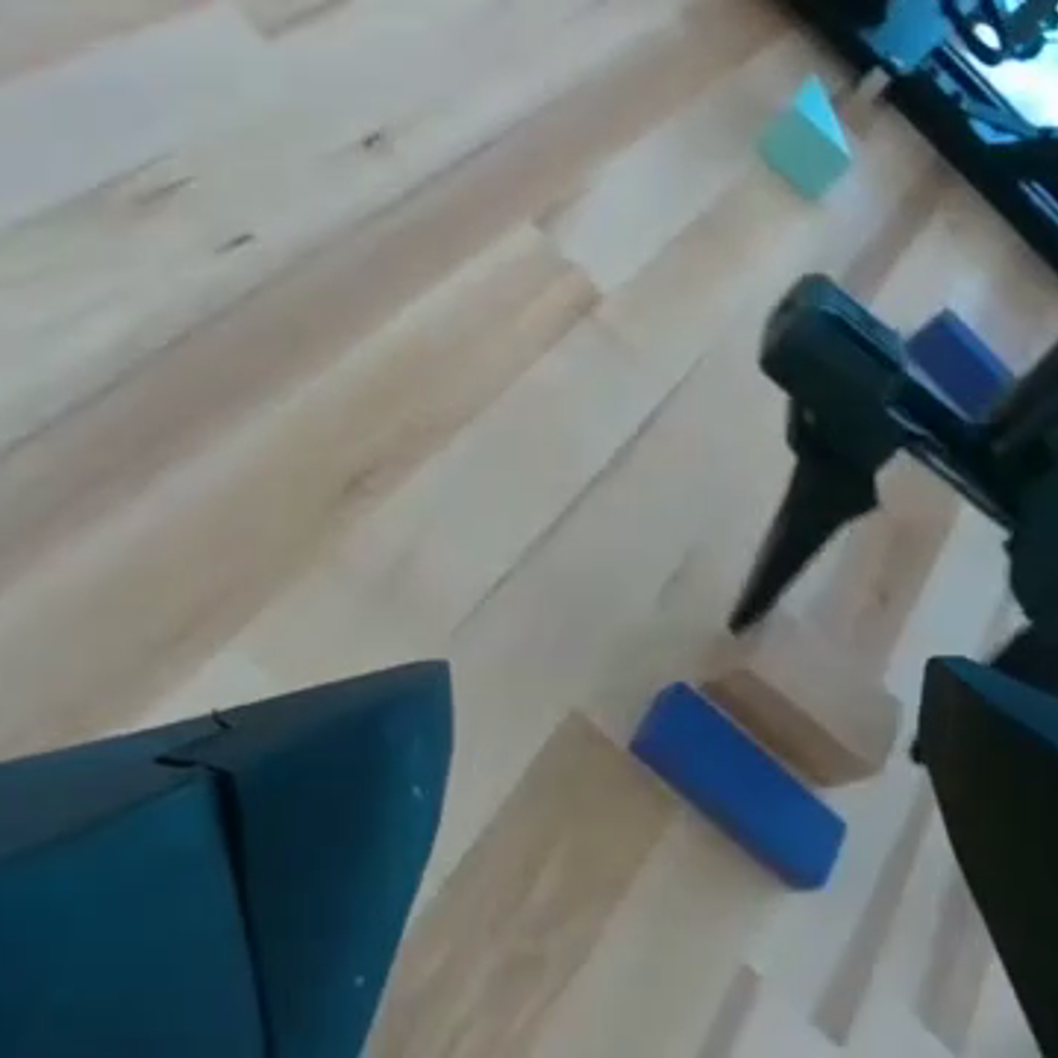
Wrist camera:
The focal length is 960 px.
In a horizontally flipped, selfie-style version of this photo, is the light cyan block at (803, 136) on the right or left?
Left
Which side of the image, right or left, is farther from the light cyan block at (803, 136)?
Left
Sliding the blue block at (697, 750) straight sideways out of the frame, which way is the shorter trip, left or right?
Right
